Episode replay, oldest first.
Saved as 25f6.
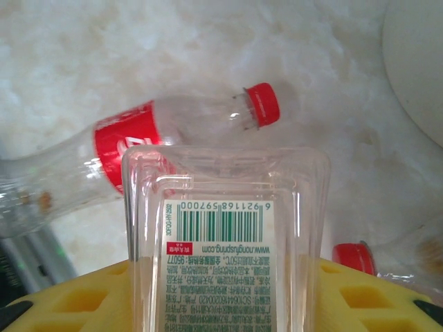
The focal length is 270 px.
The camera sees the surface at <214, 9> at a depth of 252 millimeters.
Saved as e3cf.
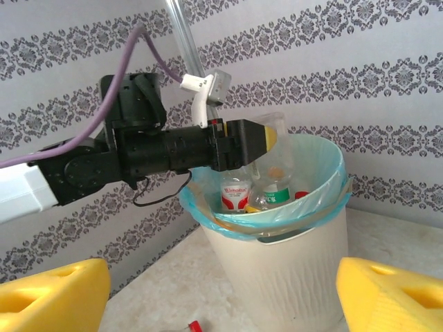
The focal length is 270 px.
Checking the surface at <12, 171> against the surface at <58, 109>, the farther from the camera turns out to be the surface at <58, 109>.
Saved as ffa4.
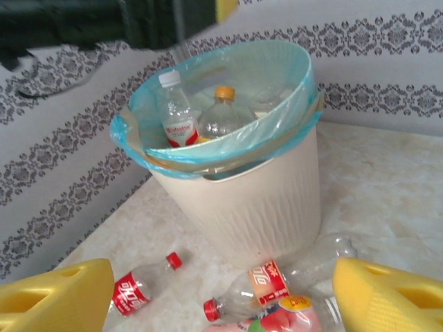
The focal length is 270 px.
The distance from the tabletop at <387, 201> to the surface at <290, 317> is 285 millimeters.
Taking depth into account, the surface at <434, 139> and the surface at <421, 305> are 612 millimeters apart.
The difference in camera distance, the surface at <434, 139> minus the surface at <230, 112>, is 126 millimeters.
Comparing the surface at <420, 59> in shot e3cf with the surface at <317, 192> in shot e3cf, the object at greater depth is the surface at <420, 59> in shot e3cf.
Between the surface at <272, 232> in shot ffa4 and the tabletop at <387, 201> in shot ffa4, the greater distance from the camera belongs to the tabletop at <387, 201> in shot ffa4.
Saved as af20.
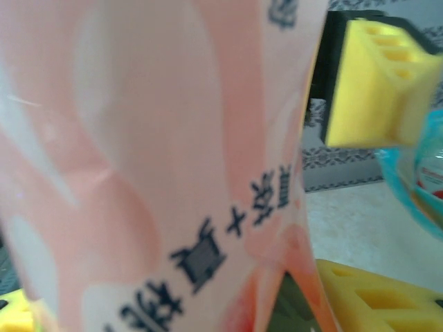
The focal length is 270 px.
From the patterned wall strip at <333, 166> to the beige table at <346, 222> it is 212 millimeters.
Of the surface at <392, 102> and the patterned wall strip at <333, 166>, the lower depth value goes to the surface at <392, 102>.
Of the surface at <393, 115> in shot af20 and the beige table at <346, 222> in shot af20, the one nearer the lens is the surface at <393, 115> in shot af20.
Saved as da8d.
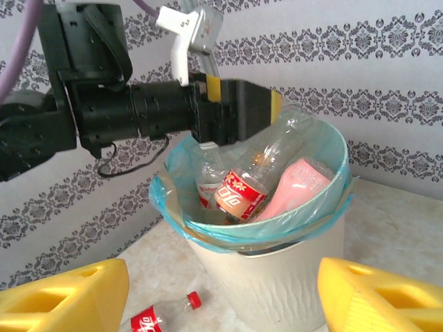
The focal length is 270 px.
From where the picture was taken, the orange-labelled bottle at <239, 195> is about 354 millimeters away.
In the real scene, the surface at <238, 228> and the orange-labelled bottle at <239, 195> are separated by 80 millimeters, point to point.
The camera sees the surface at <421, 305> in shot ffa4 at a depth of 71 millimeters.
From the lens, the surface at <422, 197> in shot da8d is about 596 millimeters away.
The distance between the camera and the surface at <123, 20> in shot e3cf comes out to 723 millimeters.
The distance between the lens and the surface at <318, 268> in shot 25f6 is 80 millimeters.
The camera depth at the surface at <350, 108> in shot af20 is 111 millimeters.
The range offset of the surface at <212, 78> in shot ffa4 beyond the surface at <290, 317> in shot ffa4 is 142 millimeters.
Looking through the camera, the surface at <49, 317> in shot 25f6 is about 58 millimeters away.
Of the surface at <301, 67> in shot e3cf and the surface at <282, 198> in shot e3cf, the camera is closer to the surface at <282, 198> in shot e3cf.
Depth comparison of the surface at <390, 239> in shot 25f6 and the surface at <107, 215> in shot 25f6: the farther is the surface at <107, 215> in shot 25f6.
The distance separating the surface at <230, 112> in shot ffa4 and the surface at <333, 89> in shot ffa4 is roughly 342 millimeters.
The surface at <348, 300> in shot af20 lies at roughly 62 millimeters from the camera.
